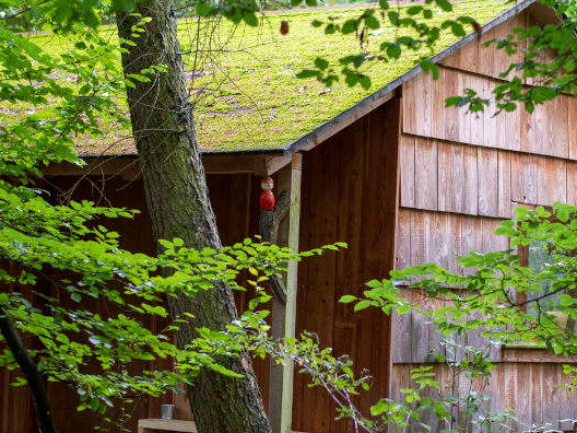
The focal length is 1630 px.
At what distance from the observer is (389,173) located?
12092mm

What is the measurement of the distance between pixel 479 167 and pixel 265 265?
4.68m

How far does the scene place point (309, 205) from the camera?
1297 centimetres

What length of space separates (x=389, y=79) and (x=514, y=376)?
327cm

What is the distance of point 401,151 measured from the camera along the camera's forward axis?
12137 mm

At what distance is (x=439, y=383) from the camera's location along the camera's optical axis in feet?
40.9

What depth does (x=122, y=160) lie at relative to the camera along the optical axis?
11.8 m

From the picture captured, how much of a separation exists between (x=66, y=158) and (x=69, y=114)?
0.98 feet

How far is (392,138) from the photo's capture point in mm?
12154

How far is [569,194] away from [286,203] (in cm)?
476

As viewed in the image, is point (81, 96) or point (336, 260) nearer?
point (81, 96)

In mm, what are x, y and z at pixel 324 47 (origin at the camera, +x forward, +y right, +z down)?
(13672, 298, -1414)

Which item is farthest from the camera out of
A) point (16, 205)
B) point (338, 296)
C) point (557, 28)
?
point (338, 296)

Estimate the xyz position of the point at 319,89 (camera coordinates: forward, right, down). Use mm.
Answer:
(11890, 227, -928)

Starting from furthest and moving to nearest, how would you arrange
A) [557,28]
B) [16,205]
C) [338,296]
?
[338,296]
[16,205]
[557,28]

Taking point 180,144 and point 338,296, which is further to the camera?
point 338,296

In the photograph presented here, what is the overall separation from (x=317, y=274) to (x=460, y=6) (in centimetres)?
291

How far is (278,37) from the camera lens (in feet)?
49.6

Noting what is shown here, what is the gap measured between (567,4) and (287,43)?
918 cm

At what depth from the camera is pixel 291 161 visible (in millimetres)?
10557

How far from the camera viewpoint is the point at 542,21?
14.3 metres

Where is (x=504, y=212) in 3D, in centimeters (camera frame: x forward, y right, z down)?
(1358, 180, -3)

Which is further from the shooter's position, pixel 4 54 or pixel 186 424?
pixel 186 424
